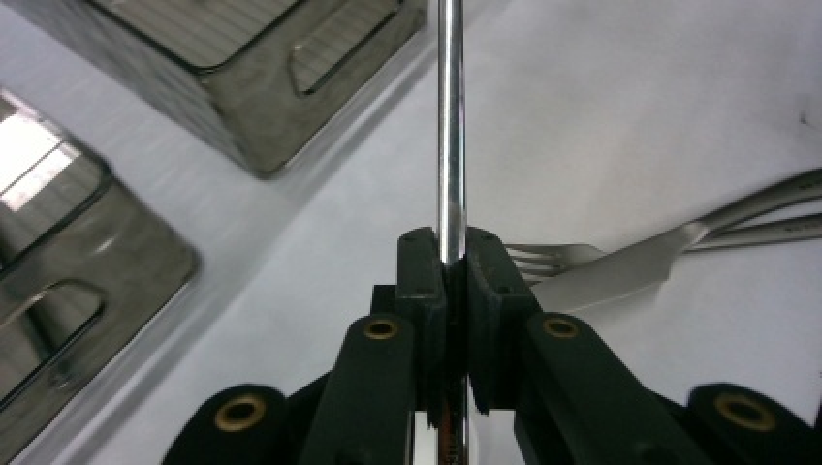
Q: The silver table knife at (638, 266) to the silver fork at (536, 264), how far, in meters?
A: roughly 0.045 m
